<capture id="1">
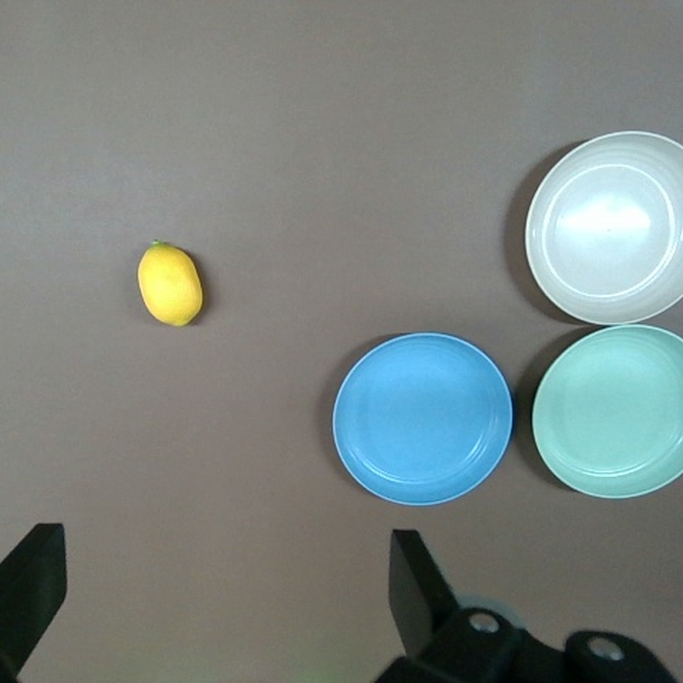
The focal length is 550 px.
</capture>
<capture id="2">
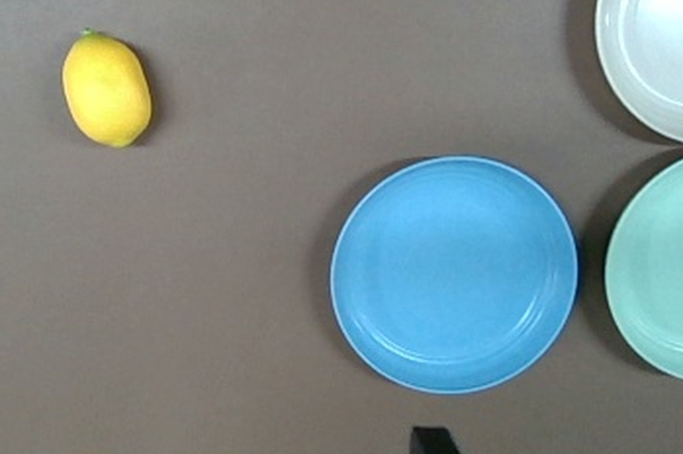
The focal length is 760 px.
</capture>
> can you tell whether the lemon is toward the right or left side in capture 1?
Left.
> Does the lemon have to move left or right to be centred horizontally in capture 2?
Right.
